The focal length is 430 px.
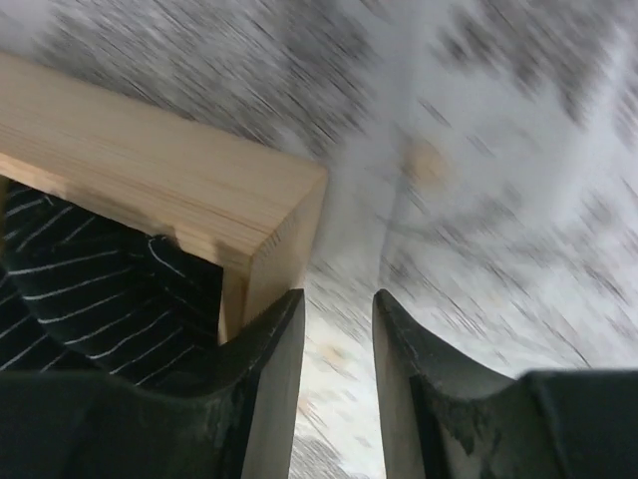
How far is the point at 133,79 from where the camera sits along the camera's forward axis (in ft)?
0.482

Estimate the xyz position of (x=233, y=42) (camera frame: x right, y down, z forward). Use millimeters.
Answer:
(-25, -58, 128)

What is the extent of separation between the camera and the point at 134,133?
0.125m

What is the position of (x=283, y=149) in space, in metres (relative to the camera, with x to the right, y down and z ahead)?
(-0.011, -0.029, 0.140)

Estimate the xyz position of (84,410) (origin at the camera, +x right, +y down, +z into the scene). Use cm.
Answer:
(-1.8, 1.3, 3.4)

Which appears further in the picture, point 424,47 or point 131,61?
point 131,61

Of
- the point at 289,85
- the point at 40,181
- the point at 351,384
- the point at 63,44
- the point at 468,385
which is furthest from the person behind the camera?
the point at 351,384

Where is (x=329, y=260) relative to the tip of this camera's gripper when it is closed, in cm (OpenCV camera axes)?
(-0.2, -1.2, 0.7)

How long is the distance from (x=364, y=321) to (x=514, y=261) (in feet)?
0.196

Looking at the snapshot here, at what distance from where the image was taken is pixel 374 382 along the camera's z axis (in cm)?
17.9

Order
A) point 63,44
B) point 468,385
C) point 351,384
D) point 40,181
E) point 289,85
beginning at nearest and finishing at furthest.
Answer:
1. point 468,385
2. point 40,181
3. point 289,85
4. point 63,44
5. point 351,384

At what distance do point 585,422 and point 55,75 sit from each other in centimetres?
16.8

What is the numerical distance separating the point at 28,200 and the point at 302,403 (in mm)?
140

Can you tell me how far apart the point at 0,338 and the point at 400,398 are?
0.347ft

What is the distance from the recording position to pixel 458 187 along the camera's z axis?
0.412ft

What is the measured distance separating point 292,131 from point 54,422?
0.373 feet

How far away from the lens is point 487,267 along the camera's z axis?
5.32 inches

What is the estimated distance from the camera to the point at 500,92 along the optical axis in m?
0.109

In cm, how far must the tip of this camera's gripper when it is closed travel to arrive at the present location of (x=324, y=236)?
2.2

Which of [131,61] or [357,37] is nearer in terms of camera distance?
[357,37]

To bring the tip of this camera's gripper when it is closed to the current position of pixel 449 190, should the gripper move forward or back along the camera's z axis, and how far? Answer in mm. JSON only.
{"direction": "back", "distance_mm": 22}

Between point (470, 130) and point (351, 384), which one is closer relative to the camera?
point (470, 130)

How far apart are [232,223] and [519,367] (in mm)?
114

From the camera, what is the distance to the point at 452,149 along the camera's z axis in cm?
12.1

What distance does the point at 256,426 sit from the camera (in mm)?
72

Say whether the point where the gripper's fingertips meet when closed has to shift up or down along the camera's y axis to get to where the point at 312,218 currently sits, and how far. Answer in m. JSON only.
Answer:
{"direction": "up", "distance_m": 0.027}

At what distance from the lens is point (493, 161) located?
118 mm
